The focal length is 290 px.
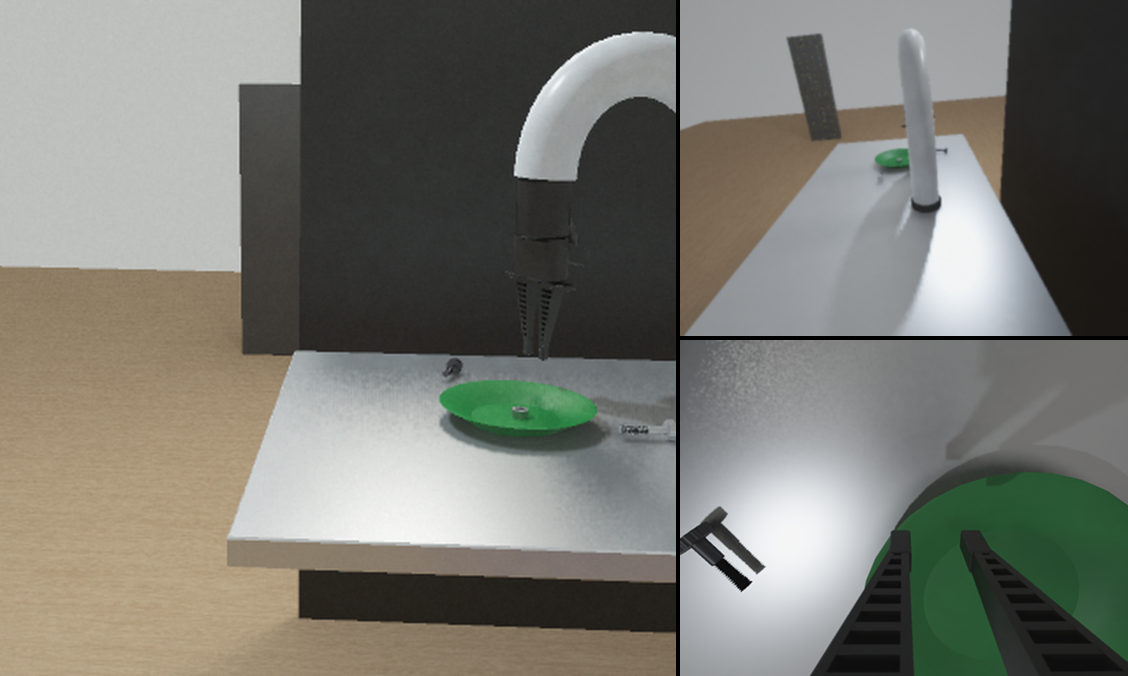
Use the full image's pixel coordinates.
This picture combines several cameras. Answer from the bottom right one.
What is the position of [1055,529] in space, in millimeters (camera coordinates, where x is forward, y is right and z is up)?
(186, 96, -14)

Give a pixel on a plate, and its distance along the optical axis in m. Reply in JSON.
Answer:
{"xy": [1035, 540], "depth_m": 0.191}

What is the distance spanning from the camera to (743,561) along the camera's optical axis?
0.202 m

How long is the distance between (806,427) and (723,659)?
197 millimetres

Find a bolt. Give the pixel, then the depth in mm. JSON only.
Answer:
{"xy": [712, 554], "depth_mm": 183}

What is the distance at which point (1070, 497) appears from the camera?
0.166m

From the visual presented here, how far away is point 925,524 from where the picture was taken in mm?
172

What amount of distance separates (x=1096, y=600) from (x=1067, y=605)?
0.059ft

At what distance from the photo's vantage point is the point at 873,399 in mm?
168

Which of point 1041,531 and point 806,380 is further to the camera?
point 1041,531

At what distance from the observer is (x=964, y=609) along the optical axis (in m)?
0.209

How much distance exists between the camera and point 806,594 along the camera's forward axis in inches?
8.28

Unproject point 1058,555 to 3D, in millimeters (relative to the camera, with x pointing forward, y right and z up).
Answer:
(195, 104, -32)

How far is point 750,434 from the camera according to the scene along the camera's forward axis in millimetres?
175

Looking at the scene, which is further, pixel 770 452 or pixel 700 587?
pixel 700 587

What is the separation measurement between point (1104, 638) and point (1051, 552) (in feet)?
0.248

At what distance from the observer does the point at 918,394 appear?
0.548ft

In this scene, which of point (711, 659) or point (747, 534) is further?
point (711, 659)

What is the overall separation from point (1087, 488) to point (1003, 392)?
71 millimetres
